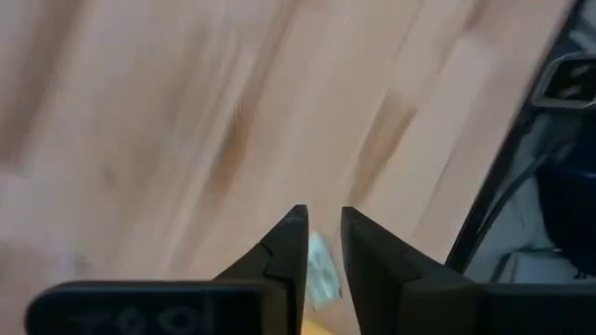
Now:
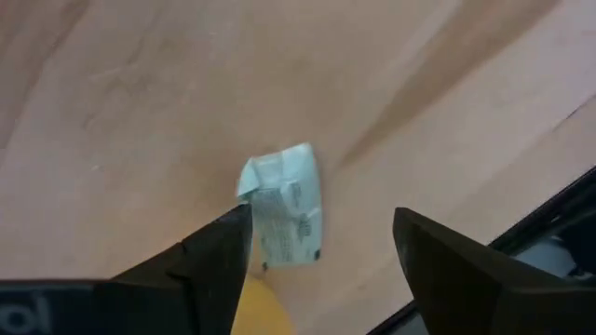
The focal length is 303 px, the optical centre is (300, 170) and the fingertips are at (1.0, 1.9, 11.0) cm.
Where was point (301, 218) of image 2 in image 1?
[323, 270]
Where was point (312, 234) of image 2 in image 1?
[333, 279]
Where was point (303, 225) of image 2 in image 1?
[326, 274]
